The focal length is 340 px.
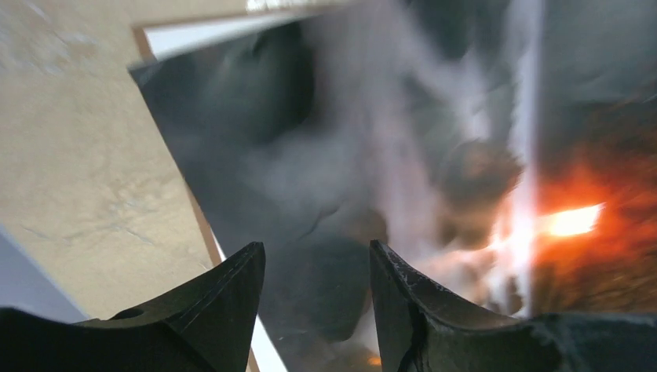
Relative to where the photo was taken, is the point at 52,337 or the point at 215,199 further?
the point at 215,199

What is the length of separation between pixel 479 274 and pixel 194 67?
21.1 centimetres

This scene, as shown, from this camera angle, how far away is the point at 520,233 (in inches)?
8.15

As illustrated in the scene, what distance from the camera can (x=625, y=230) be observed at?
8.03 inches

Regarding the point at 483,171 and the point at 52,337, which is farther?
the point at 483,171

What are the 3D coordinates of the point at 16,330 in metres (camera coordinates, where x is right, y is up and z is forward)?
(-0.032, -0.015, 0.035)

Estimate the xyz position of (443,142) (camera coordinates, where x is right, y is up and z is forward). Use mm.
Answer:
(62, 24, 182)

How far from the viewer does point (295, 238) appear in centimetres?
21.1

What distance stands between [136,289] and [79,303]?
0.156 ft

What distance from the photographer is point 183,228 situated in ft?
0.691

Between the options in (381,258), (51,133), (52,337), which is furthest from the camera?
(51,133)

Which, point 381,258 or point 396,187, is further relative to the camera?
point 396,187

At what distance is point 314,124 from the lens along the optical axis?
0.178 metres

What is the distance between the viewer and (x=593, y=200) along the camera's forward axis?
19.6cm

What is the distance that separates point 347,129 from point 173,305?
125 mm

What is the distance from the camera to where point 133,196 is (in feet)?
0.658

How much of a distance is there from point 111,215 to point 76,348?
193mm

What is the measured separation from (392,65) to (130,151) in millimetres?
147

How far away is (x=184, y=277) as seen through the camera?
23.0 cm

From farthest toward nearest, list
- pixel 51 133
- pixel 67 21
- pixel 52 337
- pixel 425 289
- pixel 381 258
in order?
pixel 51 133
pixel 67 21
pixel 381 258
pixel 425 289
pixel 52 337

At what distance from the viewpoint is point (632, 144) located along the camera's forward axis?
0.180 m

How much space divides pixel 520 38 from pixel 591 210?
0.382ft

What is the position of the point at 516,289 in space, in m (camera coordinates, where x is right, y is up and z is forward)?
(0.130, -0.072, 0.227)
